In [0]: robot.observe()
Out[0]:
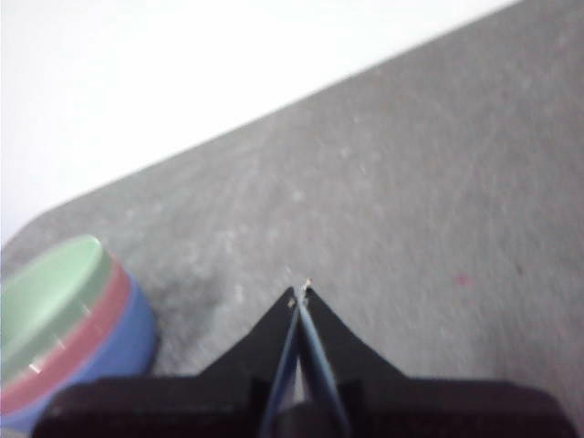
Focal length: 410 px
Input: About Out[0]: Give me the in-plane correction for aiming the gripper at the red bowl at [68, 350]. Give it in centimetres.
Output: 16.0 centimetres to the left, 11.8 centimetres down
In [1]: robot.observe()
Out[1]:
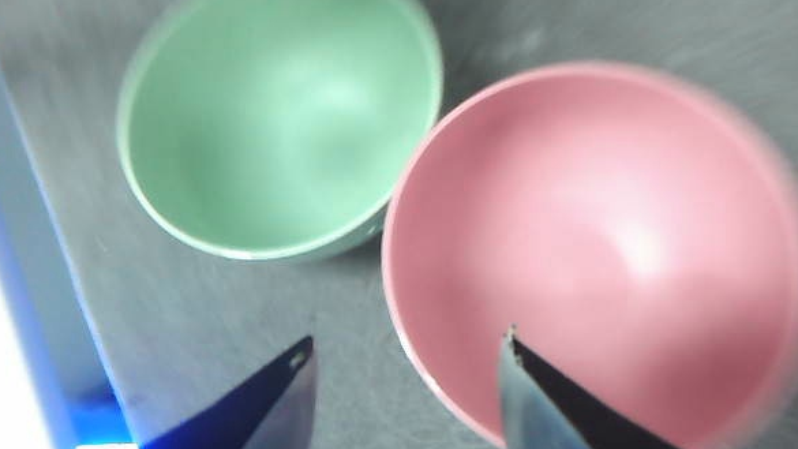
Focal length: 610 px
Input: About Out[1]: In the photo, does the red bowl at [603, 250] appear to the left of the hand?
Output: No
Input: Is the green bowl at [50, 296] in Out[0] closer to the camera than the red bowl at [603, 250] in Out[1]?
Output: No
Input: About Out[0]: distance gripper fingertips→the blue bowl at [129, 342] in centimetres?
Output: 24.4 centimetres
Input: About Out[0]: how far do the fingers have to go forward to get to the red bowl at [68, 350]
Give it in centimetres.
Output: 12.0 centimetres
